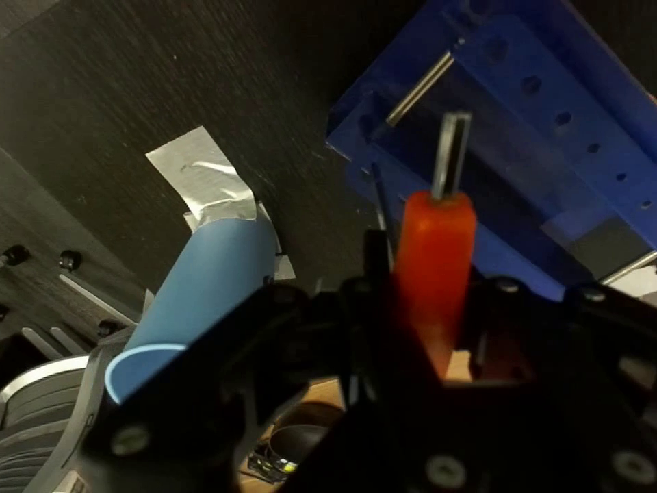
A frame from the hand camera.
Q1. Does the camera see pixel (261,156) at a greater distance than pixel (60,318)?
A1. no

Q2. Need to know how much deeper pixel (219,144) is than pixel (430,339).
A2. 7.5 in

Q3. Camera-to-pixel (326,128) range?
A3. 12.3 in

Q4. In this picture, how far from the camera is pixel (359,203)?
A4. 13.7 in

